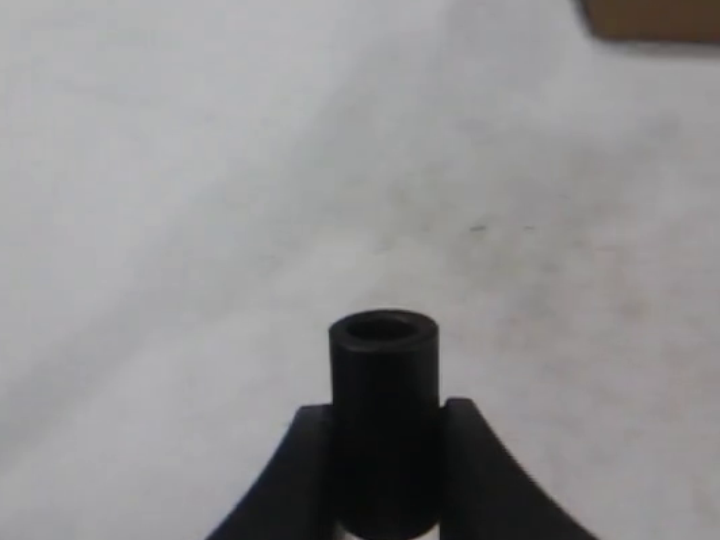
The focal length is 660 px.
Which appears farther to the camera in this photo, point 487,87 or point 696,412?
point 487,87

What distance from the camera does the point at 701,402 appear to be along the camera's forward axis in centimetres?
27.0

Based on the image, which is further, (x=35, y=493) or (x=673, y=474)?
(x=35, y=493)

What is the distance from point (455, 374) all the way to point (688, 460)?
114 mm

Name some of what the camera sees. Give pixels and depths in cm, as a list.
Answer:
- black sleeve (380, 357): 10.4 cm

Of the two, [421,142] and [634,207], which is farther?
[421,142]

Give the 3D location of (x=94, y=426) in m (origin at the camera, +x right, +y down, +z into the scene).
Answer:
(-0.159, 0.094, 0.408)

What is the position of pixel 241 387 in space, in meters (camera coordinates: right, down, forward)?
(-0.067, 0.067, 0.382)

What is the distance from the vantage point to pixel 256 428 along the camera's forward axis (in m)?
0.37

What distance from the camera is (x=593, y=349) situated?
30.4 cm

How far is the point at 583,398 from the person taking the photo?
29.8 centimetres

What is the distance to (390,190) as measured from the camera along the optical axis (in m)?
0.41

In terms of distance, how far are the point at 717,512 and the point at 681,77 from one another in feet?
0.69

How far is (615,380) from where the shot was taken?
0.961ft

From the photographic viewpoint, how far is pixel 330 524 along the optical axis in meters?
0.11

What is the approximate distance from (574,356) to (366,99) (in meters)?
0.21

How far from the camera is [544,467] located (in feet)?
0.97

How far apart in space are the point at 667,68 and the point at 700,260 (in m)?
0.11
